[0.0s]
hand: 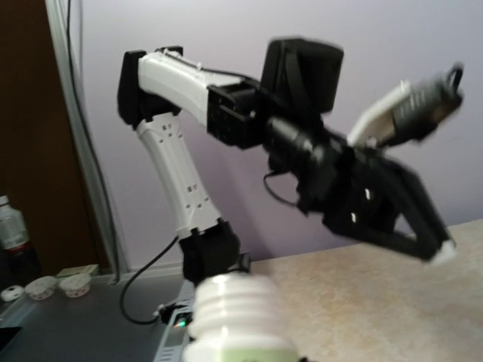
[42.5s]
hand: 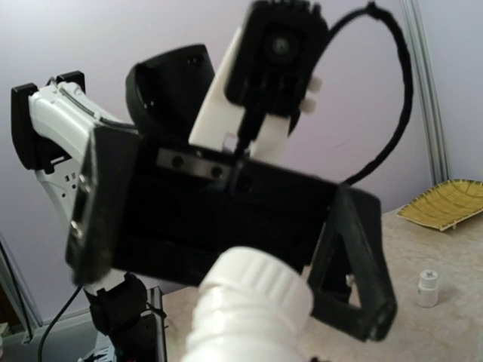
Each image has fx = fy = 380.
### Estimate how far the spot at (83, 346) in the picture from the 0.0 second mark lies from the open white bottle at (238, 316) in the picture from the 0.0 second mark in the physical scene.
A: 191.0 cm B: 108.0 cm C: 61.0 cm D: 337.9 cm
C

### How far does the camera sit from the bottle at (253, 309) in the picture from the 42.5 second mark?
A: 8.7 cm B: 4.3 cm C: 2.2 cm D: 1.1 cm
A

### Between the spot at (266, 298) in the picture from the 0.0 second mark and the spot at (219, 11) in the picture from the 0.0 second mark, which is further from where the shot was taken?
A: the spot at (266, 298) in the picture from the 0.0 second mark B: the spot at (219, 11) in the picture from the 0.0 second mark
B

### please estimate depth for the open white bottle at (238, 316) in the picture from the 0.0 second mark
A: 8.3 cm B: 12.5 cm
A

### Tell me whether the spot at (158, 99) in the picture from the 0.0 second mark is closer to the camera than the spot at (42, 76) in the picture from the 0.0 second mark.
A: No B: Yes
B

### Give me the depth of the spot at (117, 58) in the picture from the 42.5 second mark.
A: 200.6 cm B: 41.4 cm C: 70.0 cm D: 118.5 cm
C

